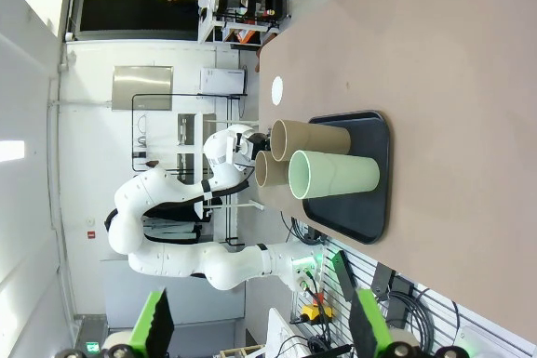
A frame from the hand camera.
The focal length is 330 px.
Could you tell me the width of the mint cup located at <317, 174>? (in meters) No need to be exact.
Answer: 0.07 m
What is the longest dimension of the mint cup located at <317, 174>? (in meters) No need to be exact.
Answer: 0.18 m
